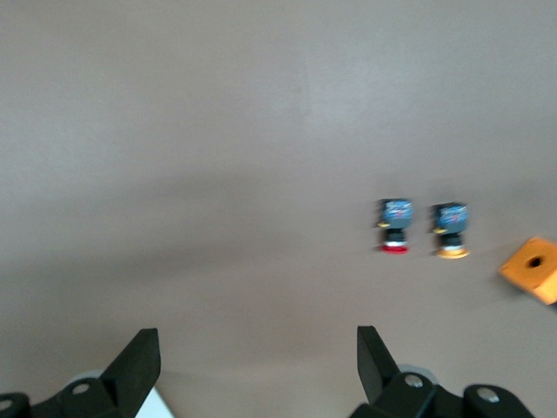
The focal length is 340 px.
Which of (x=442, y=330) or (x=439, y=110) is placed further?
(x=442, y=330)

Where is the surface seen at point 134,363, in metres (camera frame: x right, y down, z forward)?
(-0.054, 0.057, 0.124)

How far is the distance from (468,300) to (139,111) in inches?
22.22

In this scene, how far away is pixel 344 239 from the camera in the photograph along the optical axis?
498mm

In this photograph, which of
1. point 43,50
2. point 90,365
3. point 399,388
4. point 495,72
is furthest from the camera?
point 90,365

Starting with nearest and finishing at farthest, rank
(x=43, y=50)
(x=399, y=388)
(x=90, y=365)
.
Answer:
(x=399, y=388)
(x=43, y=50)
(x=90, y=365)

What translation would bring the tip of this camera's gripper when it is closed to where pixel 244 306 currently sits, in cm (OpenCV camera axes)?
(-4.4, 8.6, 34.9)

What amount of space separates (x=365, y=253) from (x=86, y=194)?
40.8 centimetres

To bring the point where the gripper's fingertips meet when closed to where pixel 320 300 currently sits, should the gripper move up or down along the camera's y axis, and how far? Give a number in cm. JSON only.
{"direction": "down", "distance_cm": 7.8}

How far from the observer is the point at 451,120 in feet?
1.533

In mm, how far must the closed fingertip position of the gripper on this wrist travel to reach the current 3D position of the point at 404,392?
81

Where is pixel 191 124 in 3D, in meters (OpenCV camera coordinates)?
(-0.120, -0.116, 0.453)

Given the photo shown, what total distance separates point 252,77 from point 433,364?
531mm

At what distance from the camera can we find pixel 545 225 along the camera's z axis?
508 millimetres

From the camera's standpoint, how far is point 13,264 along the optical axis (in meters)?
0.483

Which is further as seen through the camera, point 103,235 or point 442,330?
point 442,330

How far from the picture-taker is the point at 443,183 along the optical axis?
48.7cm

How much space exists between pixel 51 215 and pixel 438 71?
0.570 m

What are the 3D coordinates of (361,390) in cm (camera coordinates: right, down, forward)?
(13.5, 30.1, 55.8)

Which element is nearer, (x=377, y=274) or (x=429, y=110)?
(x=429, y=110)

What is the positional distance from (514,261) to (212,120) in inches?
19.40

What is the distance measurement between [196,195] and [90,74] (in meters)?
0.206

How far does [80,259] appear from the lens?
486 mm

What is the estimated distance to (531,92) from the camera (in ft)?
1.518

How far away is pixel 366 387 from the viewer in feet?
0.433

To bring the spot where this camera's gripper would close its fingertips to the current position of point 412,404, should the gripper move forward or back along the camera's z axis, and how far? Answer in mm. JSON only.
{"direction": "back", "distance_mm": 70}

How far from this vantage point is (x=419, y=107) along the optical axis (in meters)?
0.461
